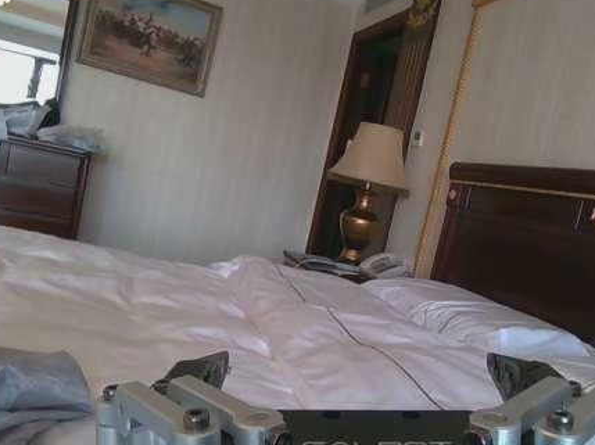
Q1. Tell me the distance between the camera and the spot at [502, 240]. I need it in feet. Format: JSON
A1. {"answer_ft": 6.7}

Q2. Where along the depth axis is the spot at [82, 322], counting from the camera, in feet? Format: JSON
A2. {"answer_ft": 3.4}

Q3. How far would I have to move to get from the spot at [502, 240] to the spot at [581, 319] in a straight line, in feet? Format: JSON
A3. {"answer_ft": 1.6}

Q4. Check which of the spot at [545, 259] and the spot at [516, 72] is farther from the camera. Format: JSON
A4. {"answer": "spot at [516, 72]"}

